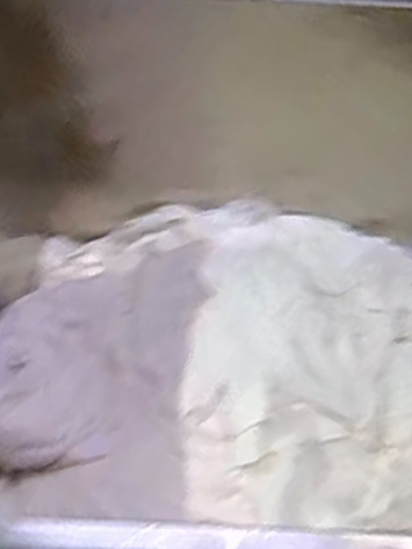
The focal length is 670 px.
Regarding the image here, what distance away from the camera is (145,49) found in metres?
1.264

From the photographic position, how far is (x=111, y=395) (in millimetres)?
1046

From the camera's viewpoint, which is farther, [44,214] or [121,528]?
[44,214]

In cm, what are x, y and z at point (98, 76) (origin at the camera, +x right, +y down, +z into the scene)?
(-19.7, -35.7, 129.2)

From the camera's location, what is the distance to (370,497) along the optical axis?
100.5 centimetres

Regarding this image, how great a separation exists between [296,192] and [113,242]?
407mm

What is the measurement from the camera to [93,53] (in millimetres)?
1257

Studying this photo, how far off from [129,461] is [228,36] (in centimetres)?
74.8

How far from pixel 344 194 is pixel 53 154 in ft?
1.929

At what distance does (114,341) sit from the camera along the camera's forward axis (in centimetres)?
113.2

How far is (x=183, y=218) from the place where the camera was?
50.81 inches

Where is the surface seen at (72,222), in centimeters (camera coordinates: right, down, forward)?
(-27.0, -10.2, 139.0)

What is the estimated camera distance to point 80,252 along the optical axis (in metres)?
1.355

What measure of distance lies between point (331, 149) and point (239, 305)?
44.3cm

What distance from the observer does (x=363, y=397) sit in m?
1.097

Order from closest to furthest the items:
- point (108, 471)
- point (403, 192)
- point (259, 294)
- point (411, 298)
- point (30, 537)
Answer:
point (30, 537)
point (108, 471)
point (259, 294)
point (411, 298)
point (403, 192)

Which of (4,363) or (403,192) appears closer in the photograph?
(4,363)

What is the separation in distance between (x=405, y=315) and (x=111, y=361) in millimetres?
540

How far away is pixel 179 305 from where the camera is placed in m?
1.165

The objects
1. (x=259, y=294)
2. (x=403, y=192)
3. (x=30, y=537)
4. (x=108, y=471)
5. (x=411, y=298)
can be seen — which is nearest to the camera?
(x=30, y=537)

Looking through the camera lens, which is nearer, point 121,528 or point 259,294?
point 121,528

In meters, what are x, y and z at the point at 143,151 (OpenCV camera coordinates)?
(-0.126, -0.243, 1.401)

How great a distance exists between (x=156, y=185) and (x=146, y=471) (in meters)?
0.651
